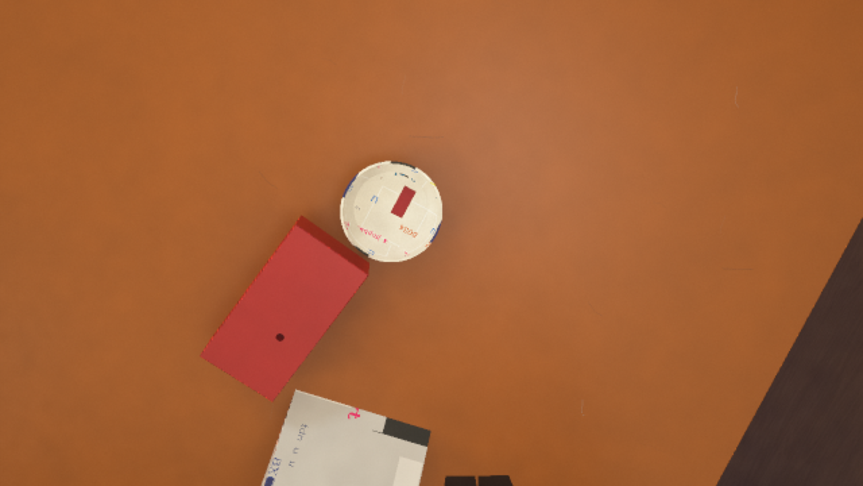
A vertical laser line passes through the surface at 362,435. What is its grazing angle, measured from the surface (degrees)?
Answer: 51°
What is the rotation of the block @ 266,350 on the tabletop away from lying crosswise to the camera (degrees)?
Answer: 53°
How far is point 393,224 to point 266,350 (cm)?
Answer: 9.9 cm
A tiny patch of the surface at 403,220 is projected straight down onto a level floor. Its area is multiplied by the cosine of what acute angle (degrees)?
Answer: 0°
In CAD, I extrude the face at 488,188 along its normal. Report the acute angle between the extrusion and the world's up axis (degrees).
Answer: 0°
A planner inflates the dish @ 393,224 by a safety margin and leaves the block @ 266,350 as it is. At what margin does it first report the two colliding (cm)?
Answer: 0.5 cm
